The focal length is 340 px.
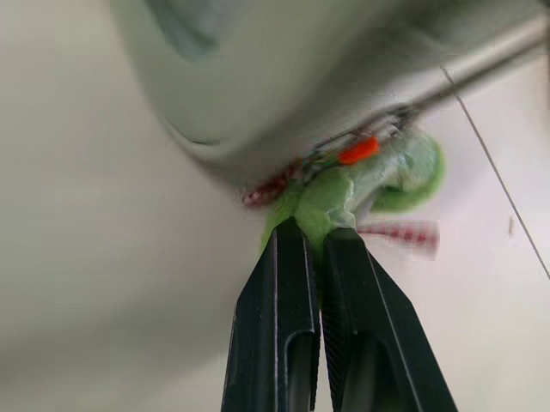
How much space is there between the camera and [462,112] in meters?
0.188

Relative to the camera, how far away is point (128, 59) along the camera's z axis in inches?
3.96

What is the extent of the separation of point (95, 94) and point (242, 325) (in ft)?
0.254

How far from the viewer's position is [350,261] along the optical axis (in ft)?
0.237

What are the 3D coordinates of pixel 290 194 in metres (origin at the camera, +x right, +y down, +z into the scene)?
(0.006, -0.003, 0.101)

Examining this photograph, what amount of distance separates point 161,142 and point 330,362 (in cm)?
7.4

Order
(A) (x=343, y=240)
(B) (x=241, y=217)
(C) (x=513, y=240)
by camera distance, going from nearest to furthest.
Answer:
(A) (x=343, y=240) → (B) (x=241, y=217) → (C) (x=513, y=240)

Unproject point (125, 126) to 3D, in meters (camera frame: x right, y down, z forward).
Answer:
(-0.042, -0.023, 0.097)

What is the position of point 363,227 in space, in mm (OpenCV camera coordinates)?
(35, 8, 130)

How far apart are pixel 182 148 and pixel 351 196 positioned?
0.172ft

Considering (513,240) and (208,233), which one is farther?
(513,240)

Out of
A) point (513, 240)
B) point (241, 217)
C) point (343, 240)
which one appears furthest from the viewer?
point (513, 240)

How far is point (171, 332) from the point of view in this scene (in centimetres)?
8.8

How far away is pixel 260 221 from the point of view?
112 mm

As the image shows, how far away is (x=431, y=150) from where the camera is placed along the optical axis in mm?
121

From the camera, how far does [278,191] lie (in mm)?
106

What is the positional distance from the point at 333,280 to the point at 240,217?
0.047m

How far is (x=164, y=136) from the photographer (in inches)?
3.98

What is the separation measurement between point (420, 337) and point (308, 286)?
0.071 feet

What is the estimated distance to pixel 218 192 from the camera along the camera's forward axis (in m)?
0.107

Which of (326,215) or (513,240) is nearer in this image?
(326,215)

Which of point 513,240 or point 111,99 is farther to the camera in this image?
point 513,240
